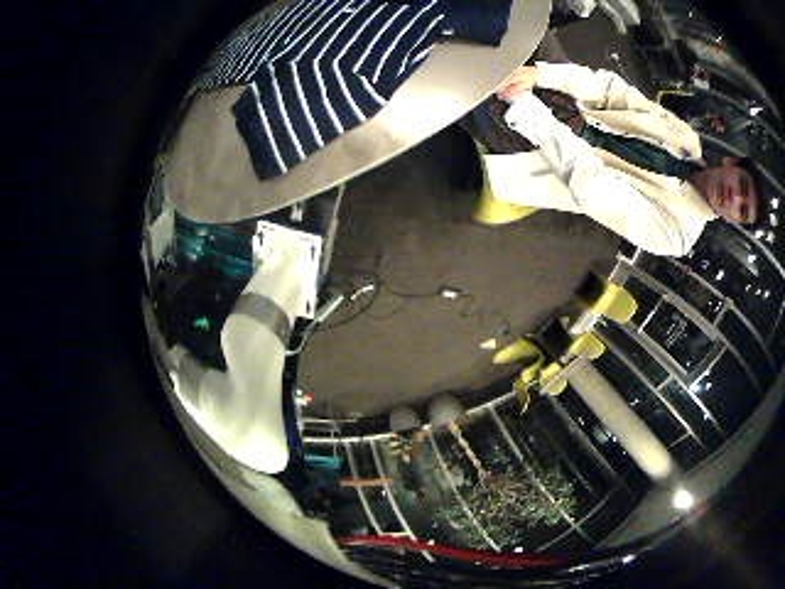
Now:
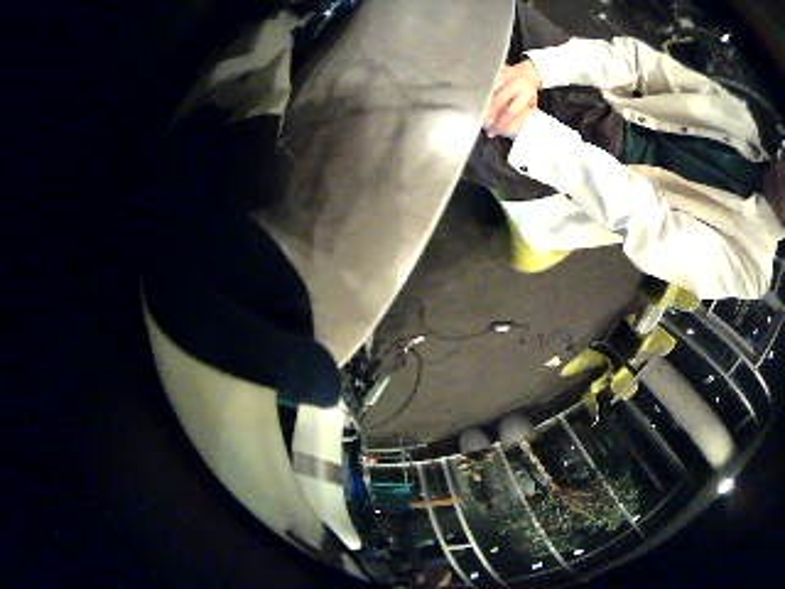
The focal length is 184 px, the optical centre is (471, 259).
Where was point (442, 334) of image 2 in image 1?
[393, 288]
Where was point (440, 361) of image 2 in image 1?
[385, 318]
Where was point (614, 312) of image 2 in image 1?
[550, 310]
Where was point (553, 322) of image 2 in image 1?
[496, 301]
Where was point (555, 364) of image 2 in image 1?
[491, 347]
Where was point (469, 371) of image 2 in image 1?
[410, 336]
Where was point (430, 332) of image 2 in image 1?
[382, 282]
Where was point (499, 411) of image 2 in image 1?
[433, 389]
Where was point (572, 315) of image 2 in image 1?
[514, 299]
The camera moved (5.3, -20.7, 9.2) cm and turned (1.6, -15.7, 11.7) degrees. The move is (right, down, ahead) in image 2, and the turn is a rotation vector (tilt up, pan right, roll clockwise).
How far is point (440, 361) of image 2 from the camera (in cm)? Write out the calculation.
In image 1: (385, 318)
Lens distortion: too large to triangulate
Depth: about 128.0 cm
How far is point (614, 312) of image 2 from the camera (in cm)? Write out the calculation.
In image 1: (550, 310)
Lens distortion: too large to triangulate
Depth: about 182.4 cm
